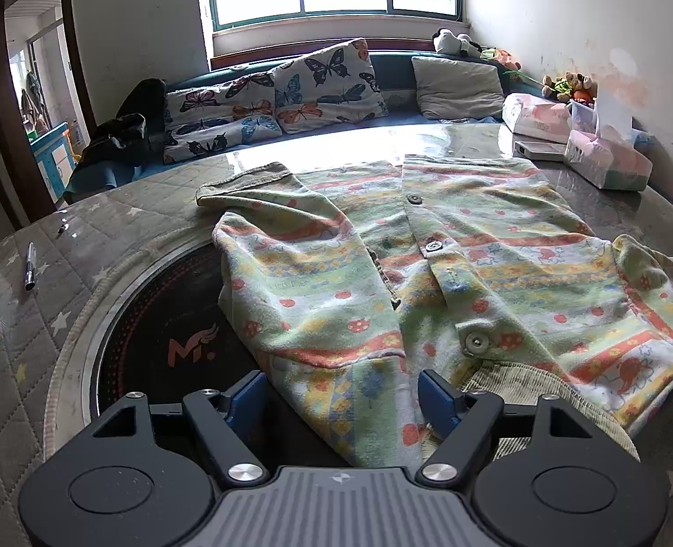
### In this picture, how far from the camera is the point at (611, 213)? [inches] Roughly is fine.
I'd estimate 11 inches.

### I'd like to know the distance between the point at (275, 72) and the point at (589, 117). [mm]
1651 millimeters

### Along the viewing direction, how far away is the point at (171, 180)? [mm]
That's 403 millimeters.

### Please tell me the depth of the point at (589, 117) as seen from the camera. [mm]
About 1192 millimeters from the camera.

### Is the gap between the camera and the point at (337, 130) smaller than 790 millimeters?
no

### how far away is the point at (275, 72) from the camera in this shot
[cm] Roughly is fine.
About 151 centimeters from the camera.

